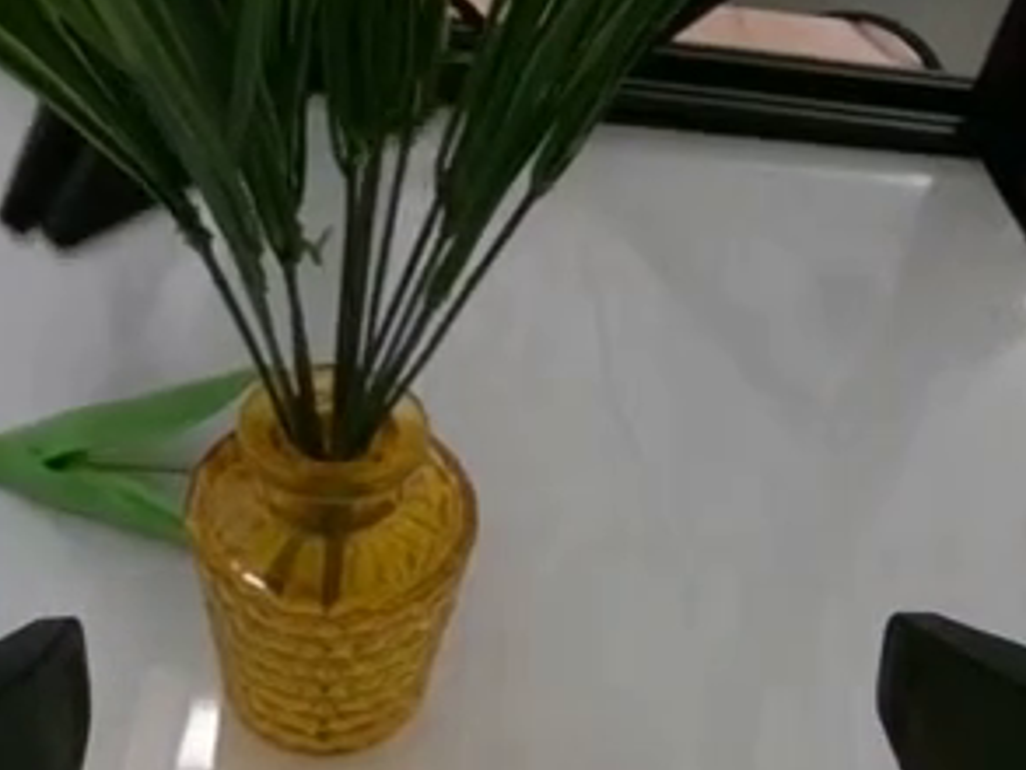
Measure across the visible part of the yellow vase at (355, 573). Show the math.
Real size ≈ 6.6 cm
Edge pixels: (197, 562), (459, 581)
Apparent size = √((459 − 197)² + (581 − 562)²) = 263 px
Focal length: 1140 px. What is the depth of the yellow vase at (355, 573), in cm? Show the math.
Distance = focal length × real size / apparent size = 1140 × 6.6 / 263 = 28.6 cm
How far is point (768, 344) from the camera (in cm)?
48.2
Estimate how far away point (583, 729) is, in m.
0.337
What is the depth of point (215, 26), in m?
0.161
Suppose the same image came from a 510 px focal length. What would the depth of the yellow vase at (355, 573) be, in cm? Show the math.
Distance = focal length × real size / apparent size = 510 × 6.6 / 263 = 12.8 cm
